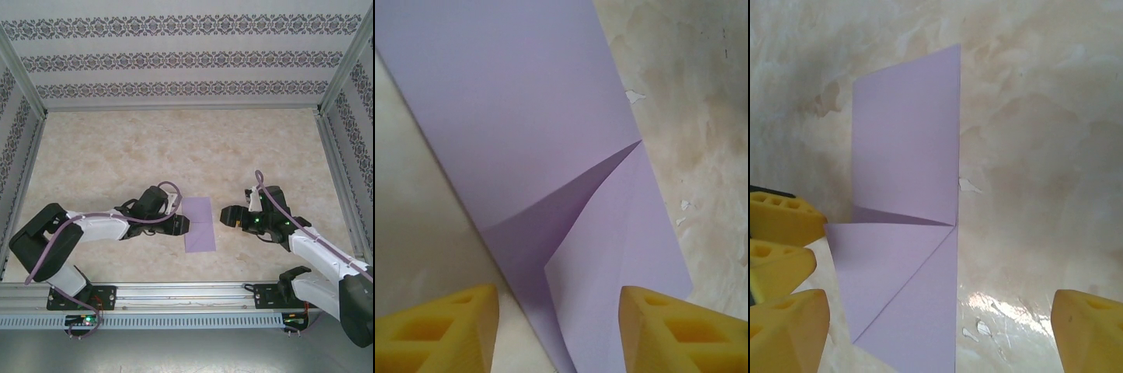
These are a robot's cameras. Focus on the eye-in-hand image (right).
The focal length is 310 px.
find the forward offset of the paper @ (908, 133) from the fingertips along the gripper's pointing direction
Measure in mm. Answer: 117 mm
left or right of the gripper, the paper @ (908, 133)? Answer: Left
